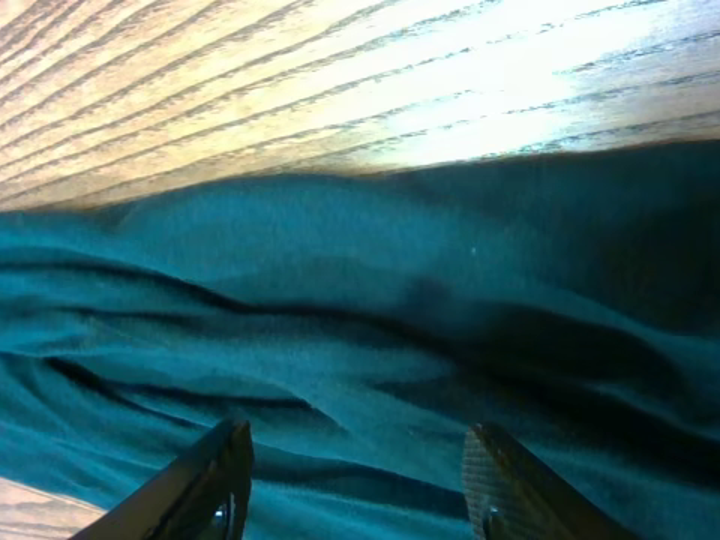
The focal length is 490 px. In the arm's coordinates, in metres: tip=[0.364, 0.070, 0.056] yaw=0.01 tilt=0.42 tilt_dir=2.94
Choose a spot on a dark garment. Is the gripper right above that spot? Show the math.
Dark garment: at (585, 299)
Going straight down, the gripper lands at: (439, 320)
Error right in the picture ≈ 0.039 m
Error up in the picture ≈ 0.015 m
Picture right, in the arm's axes = (cos(yaw), sin(yaw)) = (cos(0.01), sin(0.01)) = (1.000, 0.010)
Picture up, in the arm's axes = (-sin(yaw), cos(yaw)) = (-0.010, 1.000)
Move = error right × picture right + error up × picture up = 0.039 × (1.000, 0.010) + 0.015 × (-0.010, 1.000) = (0.039, 0.015) m
Target = tip + move = (0.364, 0.070) + (0.039, 0.015) = (0.403, 0.085) m
Distance to move = √(0.039² + 0.015²) = 0.042 m
Lined up (within 0.02 m)? 0.042 ≥ 0.02, so no
